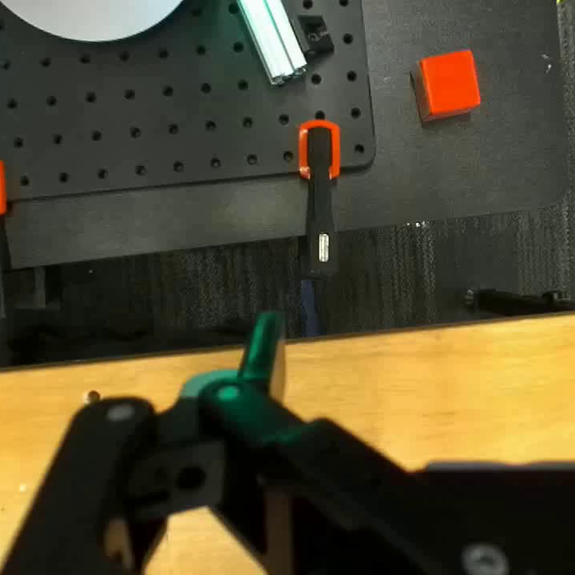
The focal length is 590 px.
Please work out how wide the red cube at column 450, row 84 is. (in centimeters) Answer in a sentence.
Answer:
The breadth of the red cube at column 450, row 84 is about 4.4 cm.
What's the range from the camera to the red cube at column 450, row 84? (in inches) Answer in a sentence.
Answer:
In this image, the depth of the red cube at column 450, row 84 is roughly 16.3 in.
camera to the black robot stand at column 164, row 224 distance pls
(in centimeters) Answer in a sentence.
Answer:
From the lens, the black robot stand at column 164, row 224 is about 41.8 cm away.
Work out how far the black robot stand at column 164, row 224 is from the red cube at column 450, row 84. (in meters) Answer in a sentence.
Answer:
The straight-line distance between the black robot stand at column 164, row 224 and the red cube at column 450, row 84 is 0.226 m.
